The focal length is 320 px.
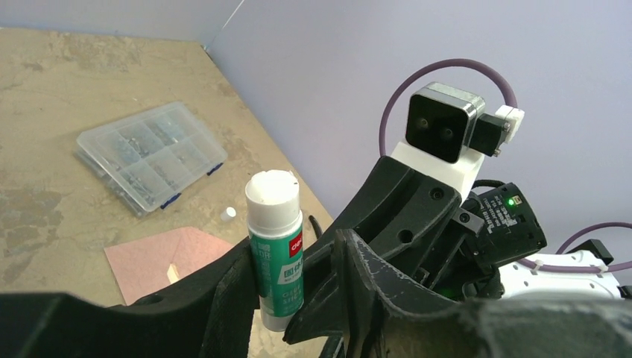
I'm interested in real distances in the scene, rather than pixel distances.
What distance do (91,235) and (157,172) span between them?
0.388 ft

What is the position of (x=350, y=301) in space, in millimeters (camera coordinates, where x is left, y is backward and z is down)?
(-9, -100, 38)

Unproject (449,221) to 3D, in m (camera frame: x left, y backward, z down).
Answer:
(-0.081, -0.201, 0.025)

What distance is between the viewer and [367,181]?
20.6 centimetres

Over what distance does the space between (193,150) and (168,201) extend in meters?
0.12

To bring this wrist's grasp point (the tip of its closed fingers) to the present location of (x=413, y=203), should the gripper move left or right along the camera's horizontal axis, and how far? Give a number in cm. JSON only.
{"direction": "right", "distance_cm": 6.2}

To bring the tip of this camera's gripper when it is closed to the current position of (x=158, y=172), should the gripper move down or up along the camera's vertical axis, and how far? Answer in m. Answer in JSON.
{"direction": "up", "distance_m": 0.038}

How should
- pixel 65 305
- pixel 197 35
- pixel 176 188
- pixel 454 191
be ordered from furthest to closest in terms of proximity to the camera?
pixel 197 35 → pixel 176 188 → pixel 454 191 → pixel 65 305

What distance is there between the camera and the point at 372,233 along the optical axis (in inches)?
7.52

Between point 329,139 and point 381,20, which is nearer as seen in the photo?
point 381,20

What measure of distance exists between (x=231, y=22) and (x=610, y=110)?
2.744 ft

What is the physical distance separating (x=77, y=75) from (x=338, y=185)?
57.2 centimetres

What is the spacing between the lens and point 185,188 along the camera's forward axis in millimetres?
540

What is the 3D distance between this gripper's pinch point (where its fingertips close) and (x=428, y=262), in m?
0.10

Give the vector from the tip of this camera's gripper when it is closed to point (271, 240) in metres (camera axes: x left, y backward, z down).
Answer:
(0.009, 0.040, -0.004)

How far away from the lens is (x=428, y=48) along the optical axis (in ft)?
2.16

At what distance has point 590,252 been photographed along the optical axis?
0.38 meters

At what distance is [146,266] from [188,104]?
0.36m

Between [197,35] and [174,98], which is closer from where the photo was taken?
[174,98]

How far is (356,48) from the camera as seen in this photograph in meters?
0.71

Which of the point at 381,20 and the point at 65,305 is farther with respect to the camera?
the point at 381,20

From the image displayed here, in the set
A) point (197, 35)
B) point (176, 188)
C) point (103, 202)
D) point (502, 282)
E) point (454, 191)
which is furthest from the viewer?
point (197, 35)

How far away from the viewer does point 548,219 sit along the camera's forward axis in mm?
667

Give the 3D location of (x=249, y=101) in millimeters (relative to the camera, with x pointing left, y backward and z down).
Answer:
(192, -857, -214)

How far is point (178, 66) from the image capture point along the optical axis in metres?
0.69

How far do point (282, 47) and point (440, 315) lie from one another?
82.2 cm

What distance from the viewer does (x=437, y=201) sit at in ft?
0.61
